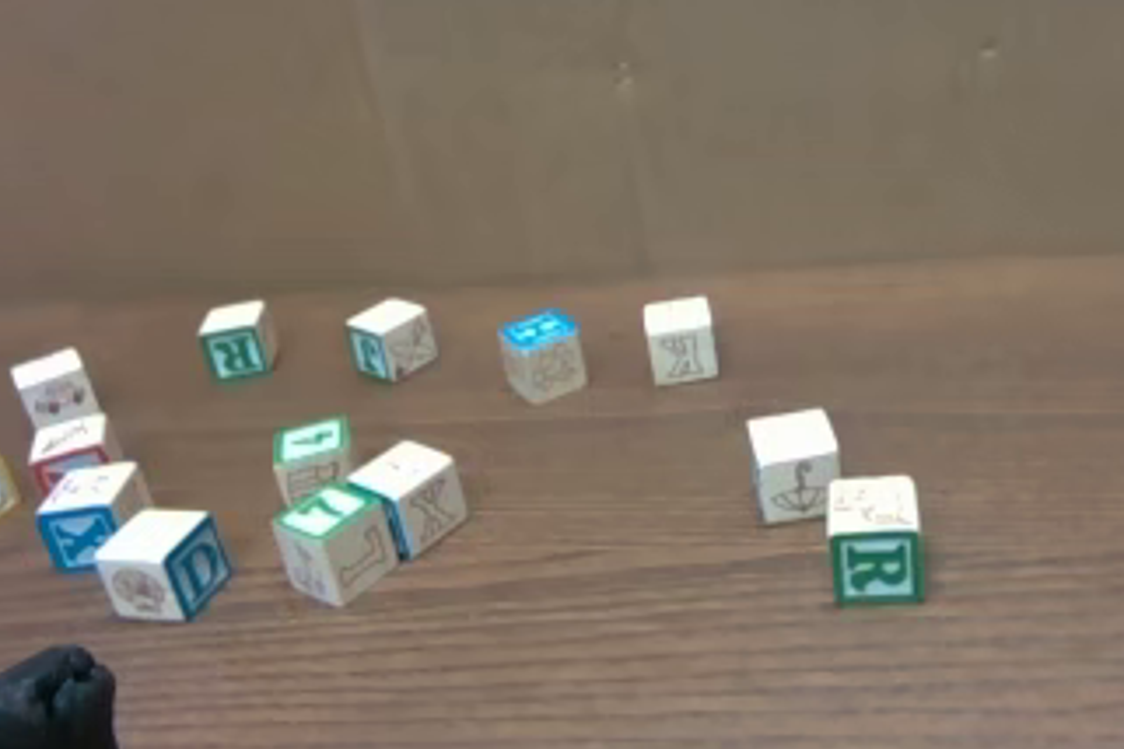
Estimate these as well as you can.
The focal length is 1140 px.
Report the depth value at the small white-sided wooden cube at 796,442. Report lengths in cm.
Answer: 41.9
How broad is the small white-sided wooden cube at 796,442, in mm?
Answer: 32
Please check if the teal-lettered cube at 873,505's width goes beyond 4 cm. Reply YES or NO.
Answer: NO.
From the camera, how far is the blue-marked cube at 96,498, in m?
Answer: 0.451
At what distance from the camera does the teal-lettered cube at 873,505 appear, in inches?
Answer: 14.9
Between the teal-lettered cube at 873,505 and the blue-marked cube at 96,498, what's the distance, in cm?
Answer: 30.9
